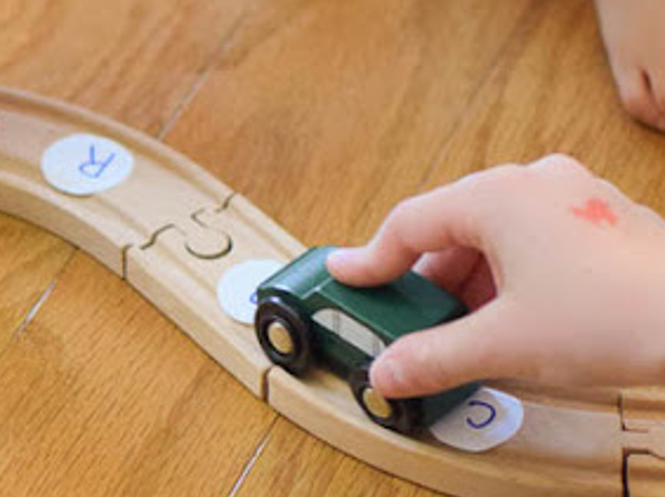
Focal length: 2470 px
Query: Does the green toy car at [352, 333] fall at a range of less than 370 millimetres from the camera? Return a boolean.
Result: false
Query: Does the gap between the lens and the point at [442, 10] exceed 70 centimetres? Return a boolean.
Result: true
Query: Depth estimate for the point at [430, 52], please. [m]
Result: about 0.846 metres
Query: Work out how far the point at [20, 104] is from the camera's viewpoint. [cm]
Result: about 81.4 centimetres
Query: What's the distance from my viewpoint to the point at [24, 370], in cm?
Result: about 76.0 centimetres
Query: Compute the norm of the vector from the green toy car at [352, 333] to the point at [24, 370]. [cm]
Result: about 10.7 centimetres
